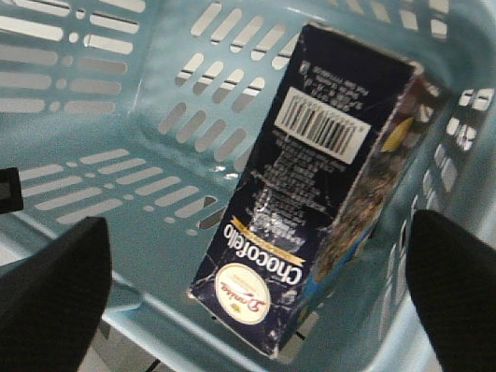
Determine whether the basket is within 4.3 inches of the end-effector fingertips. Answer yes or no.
no
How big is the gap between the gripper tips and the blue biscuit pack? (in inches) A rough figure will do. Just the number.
2
